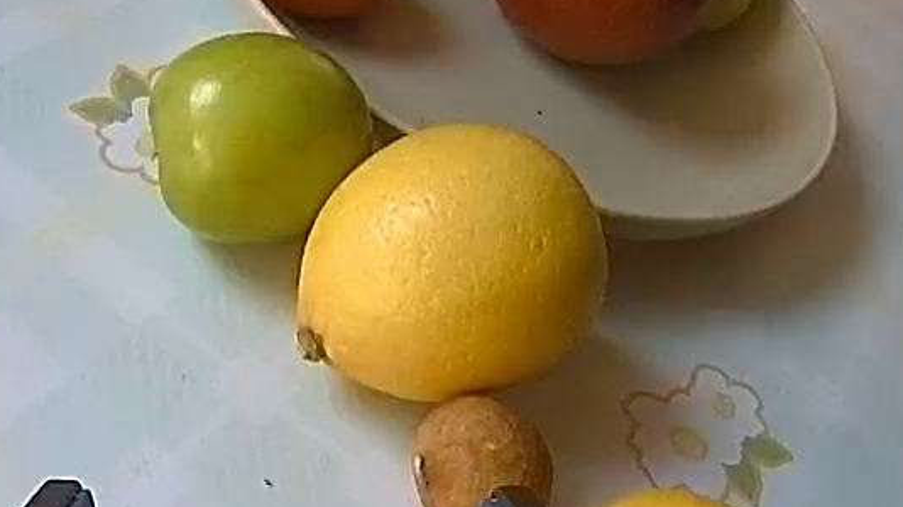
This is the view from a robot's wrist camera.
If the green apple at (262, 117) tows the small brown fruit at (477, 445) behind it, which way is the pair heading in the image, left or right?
Left.
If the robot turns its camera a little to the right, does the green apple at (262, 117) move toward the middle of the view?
No.
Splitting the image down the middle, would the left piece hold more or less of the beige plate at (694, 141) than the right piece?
Less.
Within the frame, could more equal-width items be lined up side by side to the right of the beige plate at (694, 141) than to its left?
No.
